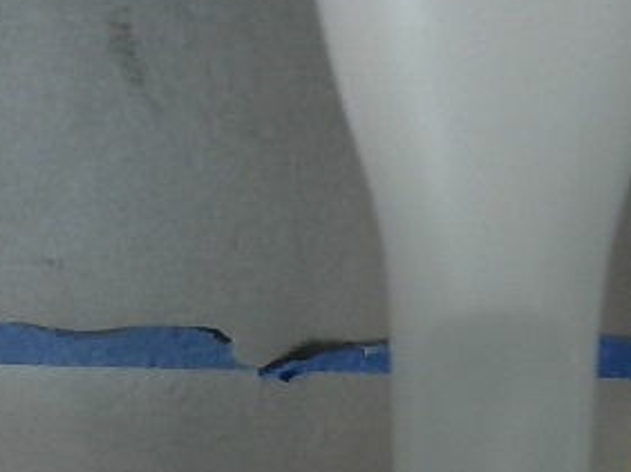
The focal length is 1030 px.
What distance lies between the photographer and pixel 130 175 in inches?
7.13

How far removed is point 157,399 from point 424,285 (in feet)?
0.34

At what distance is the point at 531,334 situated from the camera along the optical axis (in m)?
0.11

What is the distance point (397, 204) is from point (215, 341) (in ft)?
0.29

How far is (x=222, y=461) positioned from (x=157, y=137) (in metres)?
0.07

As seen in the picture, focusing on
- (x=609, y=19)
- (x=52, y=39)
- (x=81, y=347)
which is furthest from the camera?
(x=81, y=347)

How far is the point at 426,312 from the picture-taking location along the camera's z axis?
0.383ft

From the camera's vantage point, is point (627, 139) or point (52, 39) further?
point (52, 39)

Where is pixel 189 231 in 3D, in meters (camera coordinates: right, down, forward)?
(-0.022, -0.001, 0.185)

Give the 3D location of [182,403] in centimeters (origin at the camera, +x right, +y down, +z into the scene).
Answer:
(-2.6, 3.3, 20.7)

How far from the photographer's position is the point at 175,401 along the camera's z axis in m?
0.21

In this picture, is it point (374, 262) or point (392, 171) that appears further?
point (374, 262)

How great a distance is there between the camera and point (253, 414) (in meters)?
0.21

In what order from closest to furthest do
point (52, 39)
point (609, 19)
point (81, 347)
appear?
point (609, 19) < point (52, 39) < point (81, 347)

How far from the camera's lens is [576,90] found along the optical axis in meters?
0.10

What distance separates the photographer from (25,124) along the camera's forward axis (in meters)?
0.18

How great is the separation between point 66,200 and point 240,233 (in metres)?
0.03

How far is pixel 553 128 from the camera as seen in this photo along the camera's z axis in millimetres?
105

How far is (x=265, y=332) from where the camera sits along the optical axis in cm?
19.4

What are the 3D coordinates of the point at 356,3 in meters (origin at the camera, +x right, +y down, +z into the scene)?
(0.004, -0.024, 0.108)

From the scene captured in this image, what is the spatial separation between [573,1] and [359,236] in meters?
0.09

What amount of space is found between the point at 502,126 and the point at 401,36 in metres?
0.01

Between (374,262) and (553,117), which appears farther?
(374,262)
